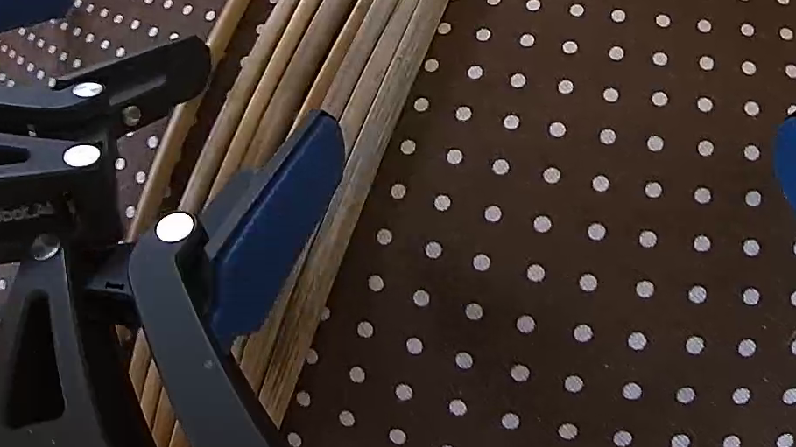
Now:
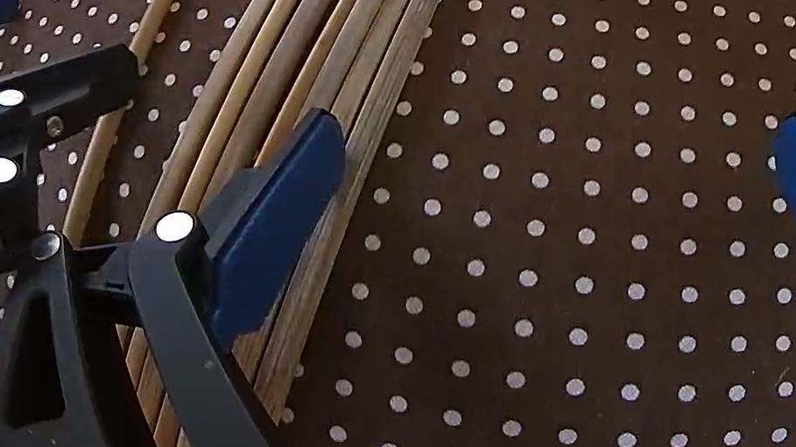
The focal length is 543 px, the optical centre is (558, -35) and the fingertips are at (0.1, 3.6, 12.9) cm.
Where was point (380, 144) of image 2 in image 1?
[405, 102]
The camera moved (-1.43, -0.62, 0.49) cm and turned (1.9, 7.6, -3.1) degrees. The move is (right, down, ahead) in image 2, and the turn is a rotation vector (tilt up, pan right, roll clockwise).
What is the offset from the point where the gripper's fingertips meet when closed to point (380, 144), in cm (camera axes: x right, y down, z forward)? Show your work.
In image 1: (405, 102)
Lens distortion: too large to triangulate
Depth ≈ 11.6 cm
Right of the camera ≈ -4.1 cm
Down from the camera ≈ 4.1 cm
From the fingertips = (right, down, depth) - fingertips = (-4.1, 4.1, 11.6) - (0.1, 3.6, 12.9) = (-4.2, 0.5, -1.3) cm
Between the fingers? maybe
